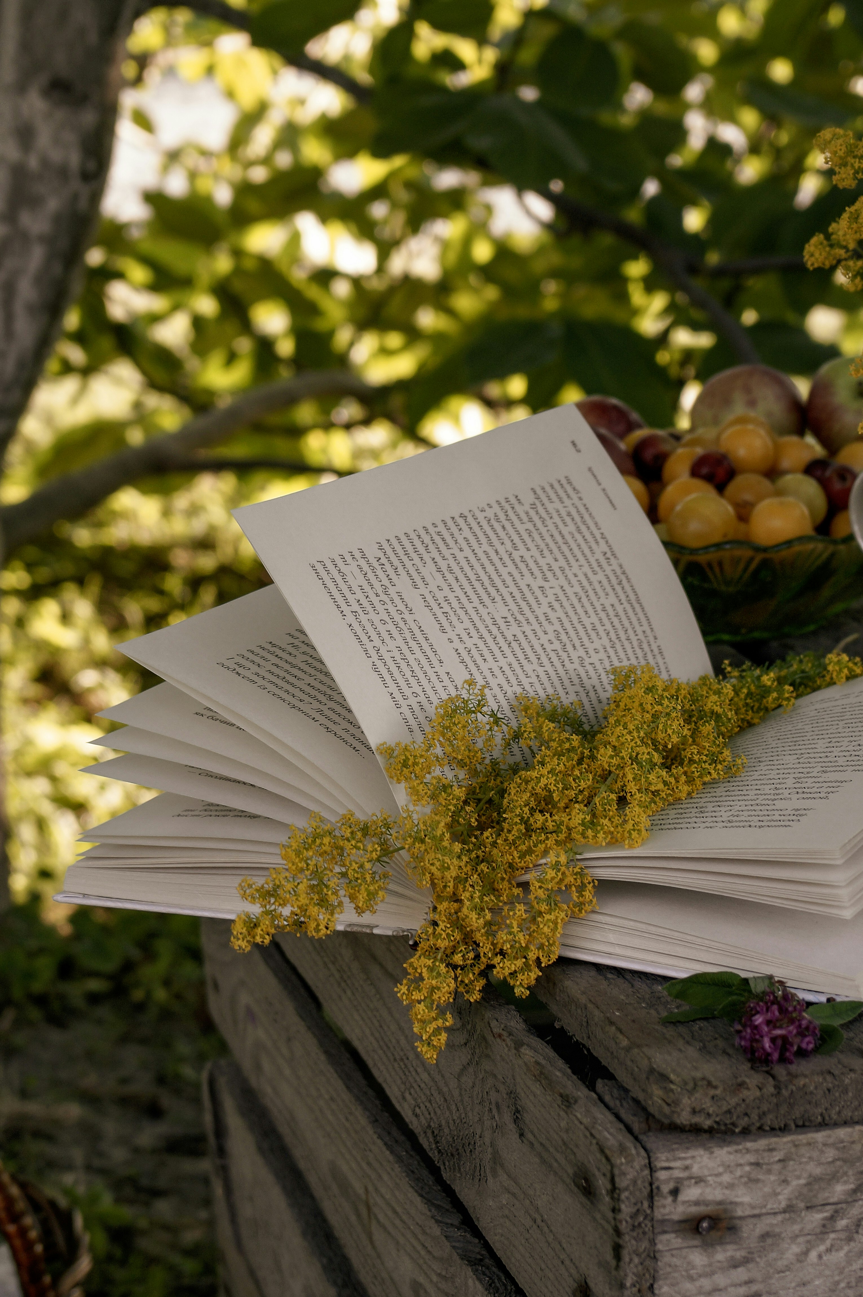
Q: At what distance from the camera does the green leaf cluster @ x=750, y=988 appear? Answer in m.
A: 0.395 meters
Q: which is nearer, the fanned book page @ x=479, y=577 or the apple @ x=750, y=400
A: the fanned book page
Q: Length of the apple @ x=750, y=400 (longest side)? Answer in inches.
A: 2.3 inches
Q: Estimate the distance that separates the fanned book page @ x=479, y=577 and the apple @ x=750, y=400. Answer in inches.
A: 12.0 inches
